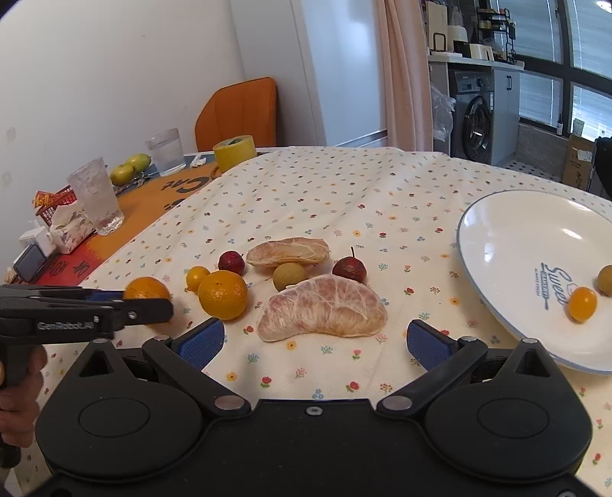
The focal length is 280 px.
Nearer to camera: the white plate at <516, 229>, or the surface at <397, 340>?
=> The surface at <397, 340>
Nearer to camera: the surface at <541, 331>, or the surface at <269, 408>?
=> The surface at <269, 408>
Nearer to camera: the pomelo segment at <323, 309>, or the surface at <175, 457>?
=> The surface at <175, 457>
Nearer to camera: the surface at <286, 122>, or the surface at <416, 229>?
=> The surface at <416, 229>
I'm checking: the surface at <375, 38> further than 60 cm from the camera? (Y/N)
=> Y
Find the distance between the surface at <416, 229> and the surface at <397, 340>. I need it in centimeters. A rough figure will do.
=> 13 cm
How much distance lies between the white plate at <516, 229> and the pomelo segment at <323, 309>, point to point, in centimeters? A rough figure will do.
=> 19 cm
